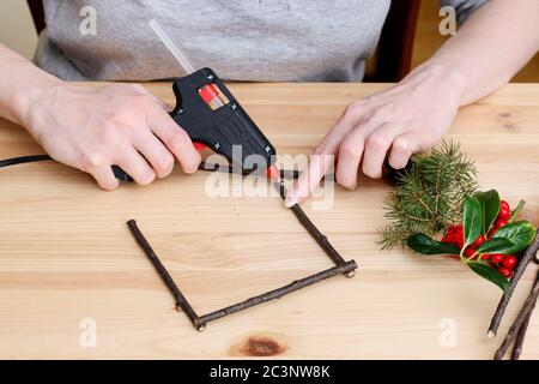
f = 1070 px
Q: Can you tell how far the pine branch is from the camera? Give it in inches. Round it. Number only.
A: 37
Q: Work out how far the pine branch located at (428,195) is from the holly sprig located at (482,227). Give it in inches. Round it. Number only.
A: 3
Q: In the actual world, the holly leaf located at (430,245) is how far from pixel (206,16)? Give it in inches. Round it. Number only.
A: 16
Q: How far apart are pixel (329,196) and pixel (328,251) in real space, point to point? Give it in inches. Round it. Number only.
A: 3
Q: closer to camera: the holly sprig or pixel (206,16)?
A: holly sprig
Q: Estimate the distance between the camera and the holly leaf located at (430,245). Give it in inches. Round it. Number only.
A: 35
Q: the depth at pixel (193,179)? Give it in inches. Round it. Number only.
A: 40
